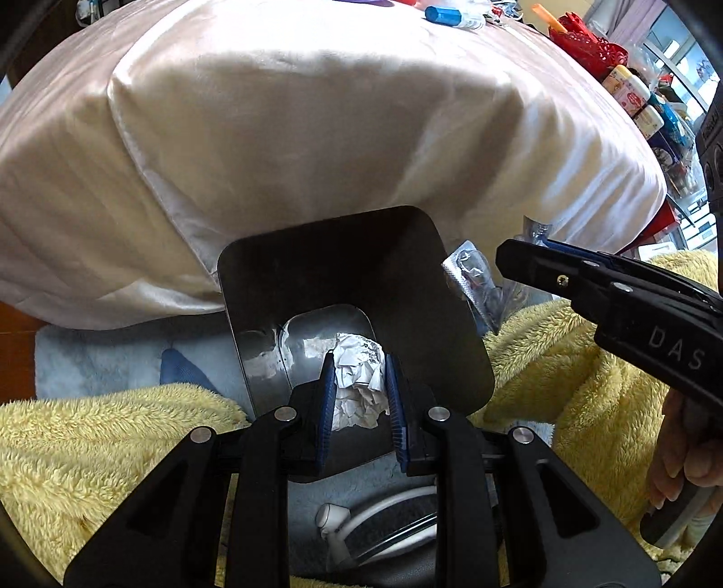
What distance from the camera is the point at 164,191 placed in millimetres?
128

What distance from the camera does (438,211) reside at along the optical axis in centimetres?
23.0

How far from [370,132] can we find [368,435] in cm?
19.6

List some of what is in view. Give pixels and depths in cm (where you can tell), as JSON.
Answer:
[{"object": "open bin", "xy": [316, 271]}, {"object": "pink pillow", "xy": [294, 135], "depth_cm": 12.3}, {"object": "yellow blanket", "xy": [91, 434]}]

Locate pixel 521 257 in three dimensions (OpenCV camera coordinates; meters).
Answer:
(0.070, -0.015, 0.108)

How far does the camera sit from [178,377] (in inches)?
13.47

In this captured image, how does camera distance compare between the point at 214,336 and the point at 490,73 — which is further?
the point at 214,336

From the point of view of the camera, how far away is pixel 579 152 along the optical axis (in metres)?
0.143

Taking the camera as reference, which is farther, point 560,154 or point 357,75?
point 560,154

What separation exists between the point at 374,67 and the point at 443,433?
0.467 feet

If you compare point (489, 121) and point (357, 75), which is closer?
point (357, 75)

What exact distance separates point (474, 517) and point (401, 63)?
160mm

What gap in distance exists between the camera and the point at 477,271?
0.152 meters

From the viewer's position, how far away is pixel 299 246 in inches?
8.60

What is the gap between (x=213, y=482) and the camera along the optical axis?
2.12 inches

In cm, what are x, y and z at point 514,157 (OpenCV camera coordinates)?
(10.5, -9.3, 15.6)

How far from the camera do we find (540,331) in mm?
267
